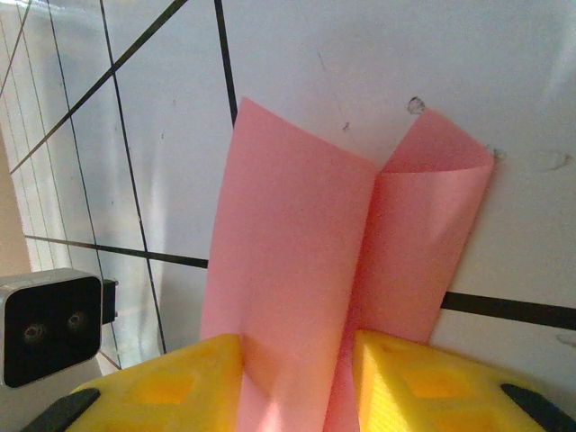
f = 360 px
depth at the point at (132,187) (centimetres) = 19
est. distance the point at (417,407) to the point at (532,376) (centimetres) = 3
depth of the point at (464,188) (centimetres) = 7
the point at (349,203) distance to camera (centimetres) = 8
